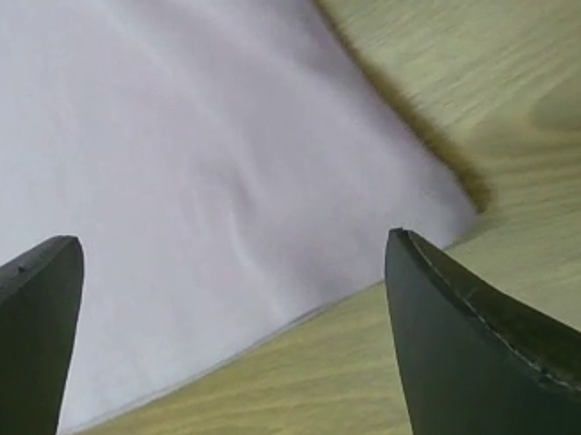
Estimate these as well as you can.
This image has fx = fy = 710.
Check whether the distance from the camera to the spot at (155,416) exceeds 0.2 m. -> yes
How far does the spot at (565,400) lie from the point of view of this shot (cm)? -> 6.6 cm
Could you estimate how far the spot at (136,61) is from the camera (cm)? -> 28.4 cm
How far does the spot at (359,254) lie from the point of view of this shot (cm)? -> 24.9 cm
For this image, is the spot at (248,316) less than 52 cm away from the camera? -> yes
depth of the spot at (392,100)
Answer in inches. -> 8.9 in
